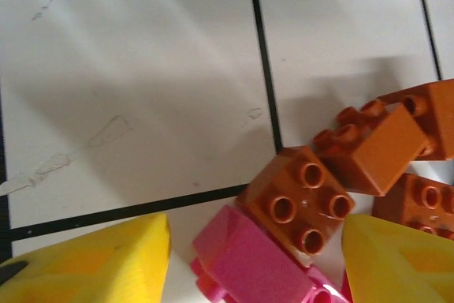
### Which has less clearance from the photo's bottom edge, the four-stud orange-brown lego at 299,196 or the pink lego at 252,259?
the pink lego

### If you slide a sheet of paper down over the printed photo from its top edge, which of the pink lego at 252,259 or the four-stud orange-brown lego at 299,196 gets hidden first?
the four-stud orange-brown lego

